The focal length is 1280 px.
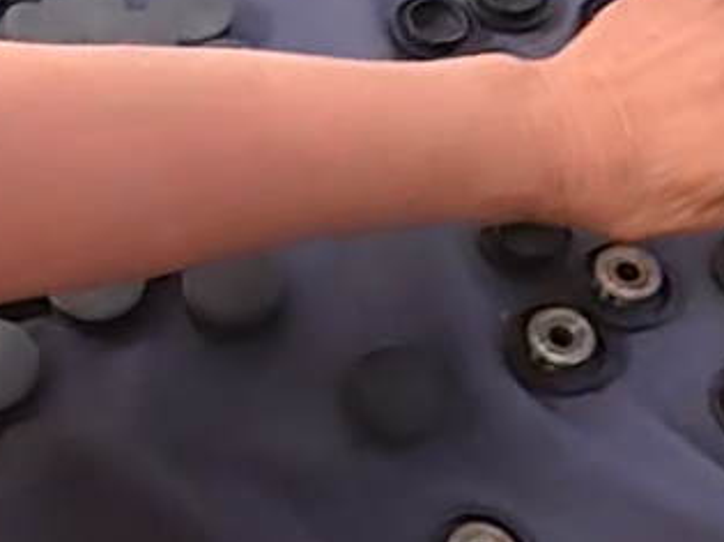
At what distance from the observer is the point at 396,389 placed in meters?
0.432

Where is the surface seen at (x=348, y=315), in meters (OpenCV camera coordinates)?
(-0.005, 0.015, 0.440)

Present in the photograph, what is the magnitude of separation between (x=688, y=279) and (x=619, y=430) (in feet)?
0.227

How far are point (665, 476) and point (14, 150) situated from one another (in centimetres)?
23.4

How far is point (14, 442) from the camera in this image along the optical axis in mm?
401

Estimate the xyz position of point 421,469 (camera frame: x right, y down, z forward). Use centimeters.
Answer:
(1.8, 6.3, 42.0)

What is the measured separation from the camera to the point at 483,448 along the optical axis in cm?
42.5

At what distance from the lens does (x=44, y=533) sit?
39.1 centimetres

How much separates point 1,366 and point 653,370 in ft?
0.715

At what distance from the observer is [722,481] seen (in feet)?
1.421

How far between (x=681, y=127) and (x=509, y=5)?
0.474ft

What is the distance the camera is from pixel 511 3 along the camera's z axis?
52.4cm

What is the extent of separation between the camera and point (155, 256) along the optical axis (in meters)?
0.358

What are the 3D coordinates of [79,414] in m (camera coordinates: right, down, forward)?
(-0.091, 0.047, 0.410)

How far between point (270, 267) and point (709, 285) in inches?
6.17

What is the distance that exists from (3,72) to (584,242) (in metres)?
0.229

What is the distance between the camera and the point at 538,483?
1.381 ft

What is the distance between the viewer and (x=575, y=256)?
0.466 m
